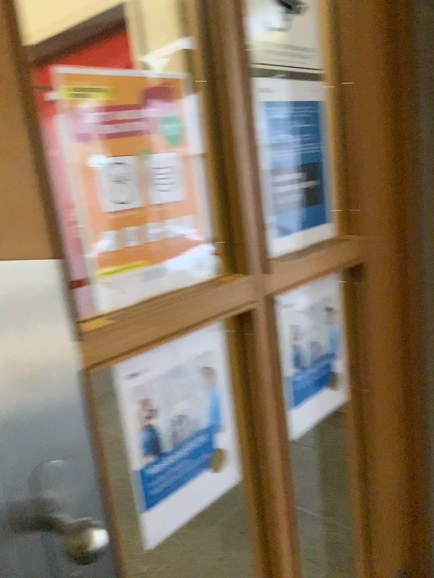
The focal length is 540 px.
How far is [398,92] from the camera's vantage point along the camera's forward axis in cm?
115

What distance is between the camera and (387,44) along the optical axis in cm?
110

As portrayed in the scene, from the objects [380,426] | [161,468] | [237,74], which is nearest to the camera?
[161,468]

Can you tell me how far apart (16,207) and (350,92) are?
0.73m

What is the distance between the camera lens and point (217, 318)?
2.70 feet

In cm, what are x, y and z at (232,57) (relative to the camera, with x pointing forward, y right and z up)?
(85, 2, 36)

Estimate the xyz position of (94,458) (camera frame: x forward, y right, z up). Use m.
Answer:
(0.66, -0.15, -0.21)

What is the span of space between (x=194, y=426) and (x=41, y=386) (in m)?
0.29

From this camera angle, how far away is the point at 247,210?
86cm

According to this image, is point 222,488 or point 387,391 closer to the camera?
point 222,488

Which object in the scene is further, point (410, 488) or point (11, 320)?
point (410, 488)

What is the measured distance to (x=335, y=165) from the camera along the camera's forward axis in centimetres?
106

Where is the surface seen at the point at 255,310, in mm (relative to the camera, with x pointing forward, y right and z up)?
(897, 63, -37)

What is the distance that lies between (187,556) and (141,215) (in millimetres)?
1680

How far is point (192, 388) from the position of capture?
83 centimetres

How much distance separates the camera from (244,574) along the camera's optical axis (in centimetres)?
184

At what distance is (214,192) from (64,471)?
0.50 m

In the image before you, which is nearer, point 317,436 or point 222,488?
point 222,488

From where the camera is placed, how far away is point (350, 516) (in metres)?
1.55

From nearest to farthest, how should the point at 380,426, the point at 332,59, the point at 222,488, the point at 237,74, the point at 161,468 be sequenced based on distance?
the point at 161,468
the point at 237,74
the point at 222,488
the point at 332,59
the point at 380,426

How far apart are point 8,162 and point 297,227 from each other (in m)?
0.55

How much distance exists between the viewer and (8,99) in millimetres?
599

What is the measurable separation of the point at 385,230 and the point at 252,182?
0.44 metres
